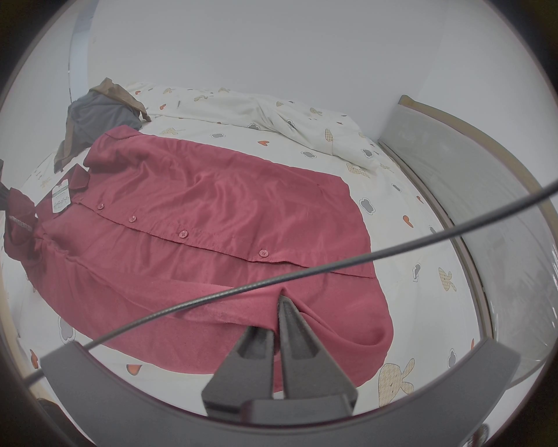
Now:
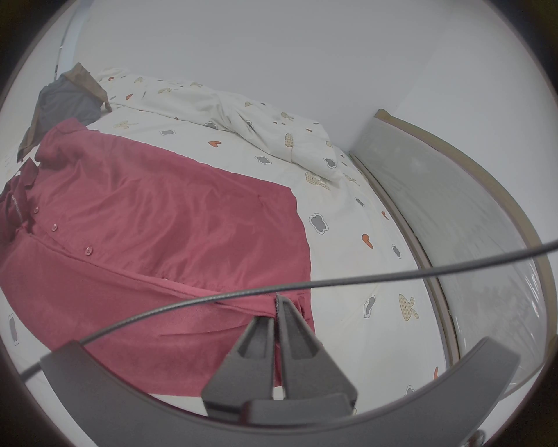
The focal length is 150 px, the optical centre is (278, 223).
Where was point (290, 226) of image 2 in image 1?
[347, 208]
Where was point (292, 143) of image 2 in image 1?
[332, 138]
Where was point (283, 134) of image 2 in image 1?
[322, 129]
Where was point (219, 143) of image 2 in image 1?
[267, 142]
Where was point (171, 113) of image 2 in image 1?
[213, 118]
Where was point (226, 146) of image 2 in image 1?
[274, 144]
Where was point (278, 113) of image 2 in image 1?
[307, 109]
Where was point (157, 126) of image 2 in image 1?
[205, 131]
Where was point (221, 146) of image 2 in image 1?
[270, 144]
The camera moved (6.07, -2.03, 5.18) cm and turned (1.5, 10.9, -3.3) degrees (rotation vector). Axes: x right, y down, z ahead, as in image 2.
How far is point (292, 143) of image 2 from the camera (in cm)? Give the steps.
Same point in image 1: (332, 138)
Lens distortion: too large to triangulate
Depth: about 40.1 cm
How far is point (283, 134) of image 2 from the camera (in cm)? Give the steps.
Same point in image 1: (322, 129)
Lens distortion: too large to triangulate
Depth: about 40.5 cm
